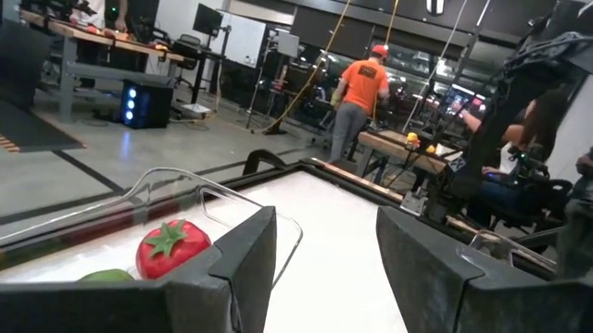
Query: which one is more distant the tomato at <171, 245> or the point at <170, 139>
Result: Probably the point at <170, 139>.
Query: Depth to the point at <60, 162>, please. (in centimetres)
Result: Estimated at 196.4 cm.
